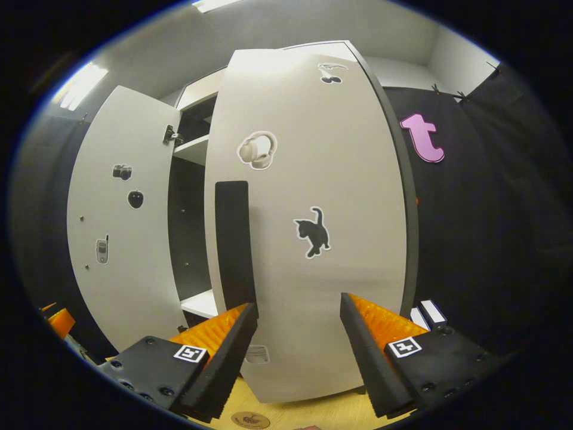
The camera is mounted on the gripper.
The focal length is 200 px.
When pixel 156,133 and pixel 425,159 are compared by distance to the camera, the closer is pixel 156,133.
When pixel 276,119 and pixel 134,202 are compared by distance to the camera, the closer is pixel 276,119.
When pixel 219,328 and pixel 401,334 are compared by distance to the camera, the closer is pixel 401,334.
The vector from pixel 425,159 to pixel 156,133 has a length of 91.5 cm.
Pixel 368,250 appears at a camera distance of 20.2 cm.
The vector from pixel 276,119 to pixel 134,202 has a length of 33.5 cm.
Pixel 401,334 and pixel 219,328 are 11.1 cm apart.
